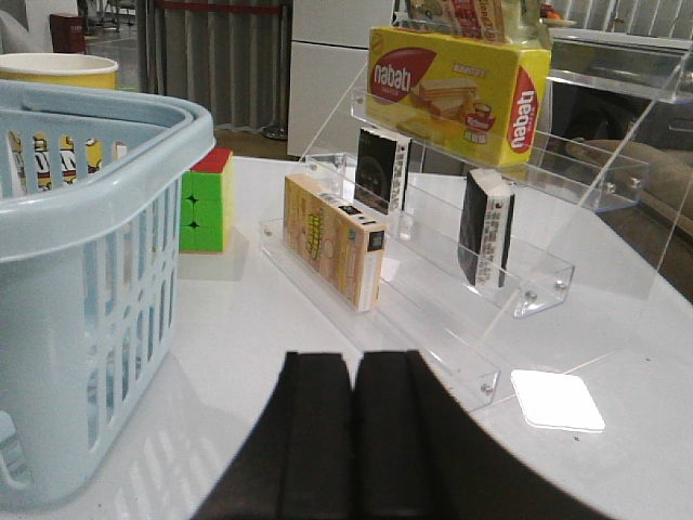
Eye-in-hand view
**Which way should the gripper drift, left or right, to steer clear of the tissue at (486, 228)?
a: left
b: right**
a: left

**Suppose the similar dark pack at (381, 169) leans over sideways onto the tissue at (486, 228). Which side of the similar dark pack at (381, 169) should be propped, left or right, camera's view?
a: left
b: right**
b: right

